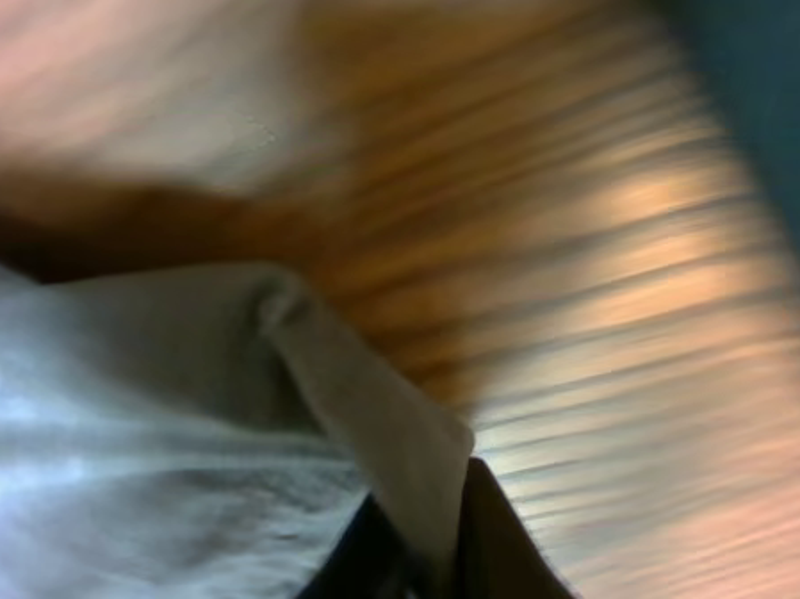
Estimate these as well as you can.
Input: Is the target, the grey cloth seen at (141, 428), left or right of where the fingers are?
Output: Left, no doubt.
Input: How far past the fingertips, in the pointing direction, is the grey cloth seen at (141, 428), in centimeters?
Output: 0.7 cm.
